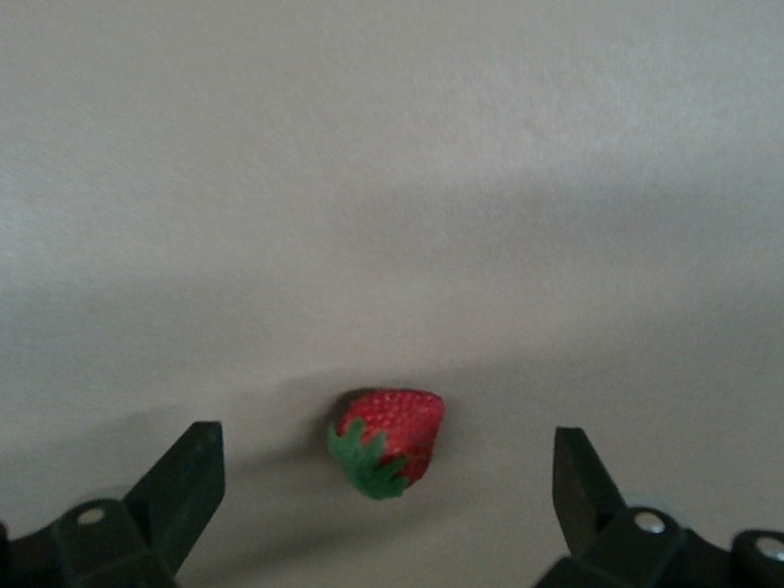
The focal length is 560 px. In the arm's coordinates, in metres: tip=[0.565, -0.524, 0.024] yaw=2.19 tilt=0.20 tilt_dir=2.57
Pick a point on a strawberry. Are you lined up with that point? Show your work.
Strawberry: at (387, 441)
Where the gripper would land: (387, 453)
Gap right in the picture ~ 0.000 m
Gap up in the picture ~ 0.005 m
Picture right, in the arm's axes = (cos(yaw), sin(yaw)) = (cos(2.19), sin(2.19)) = (-0.580, 0.814)
Picture up, in the arm's axes = (-sin(yaw), cos(yaw)) = (-0.814, -0.580)
Move = gap right * picture right + gap up * picture up = 0.000 * (-0.580, 0.814) + 0.005 * (-0.814, -0.580) = (-0.004, -0.003) m
Target = tip + move = (0.565, -0.524) + (-0.004, -0.003) = (0.561, -0.527) m
Length of the move = sqrt((-0.004)**2 + (-0.003)**2) = 0.005 m
Lined up (within 0.02 m)? 0.005 < 0.02, so yes
